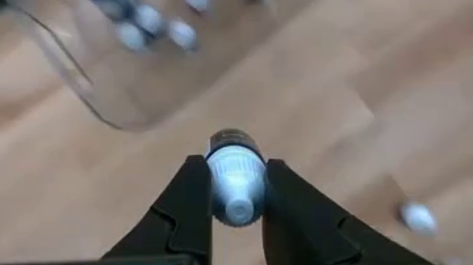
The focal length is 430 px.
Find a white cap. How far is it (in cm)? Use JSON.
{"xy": [149, 19], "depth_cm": 33.9}
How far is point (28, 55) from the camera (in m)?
0.391
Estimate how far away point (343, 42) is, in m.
0.368
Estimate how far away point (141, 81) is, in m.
0.379
